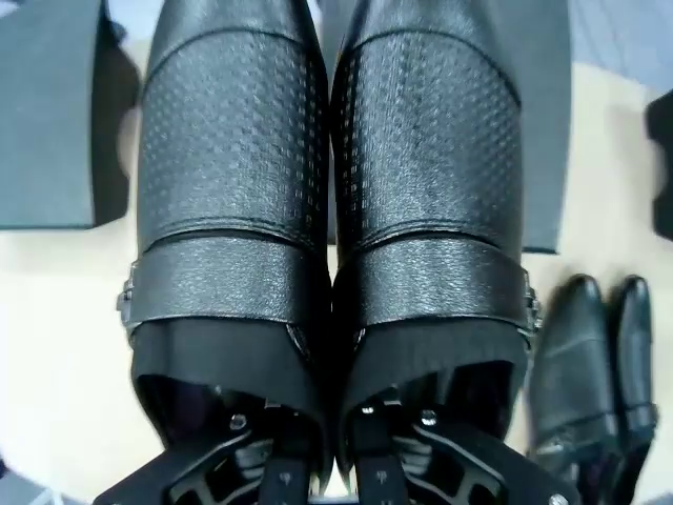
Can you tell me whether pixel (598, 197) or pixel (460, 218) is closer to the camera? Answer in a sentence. In the comparison between pixel (598, 197) and pixel (460, 218), the closer to the camera is pixel (460, 218).
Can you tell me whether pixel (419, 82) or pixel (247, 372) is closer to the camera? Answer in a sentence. In the comparison between pixel (419, 82) and pixel (247, 372), the closer to the camera is pixel (247, 372).
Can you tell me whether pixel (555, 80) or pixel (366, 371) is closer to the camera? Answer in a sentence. In the comparison between pixel (555, 80) and pixel (366, 371), the closer to the camera is pixel (366, 371).
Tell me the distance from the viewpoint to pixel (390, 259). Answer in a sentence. Pixel (390, 259) appears at a camera distance of 4.2 inches.
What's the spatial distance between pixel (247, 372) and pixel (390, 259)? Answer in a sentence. The direct distance between pixel (247, 372) and pixel (390, 259) works out to 2.0 inches.
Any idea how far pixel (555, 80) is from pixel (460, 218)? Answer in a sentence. In the real scene, pixel (555, 80) and pixel (460, 218) are separated by 9.7 inches, point to point.
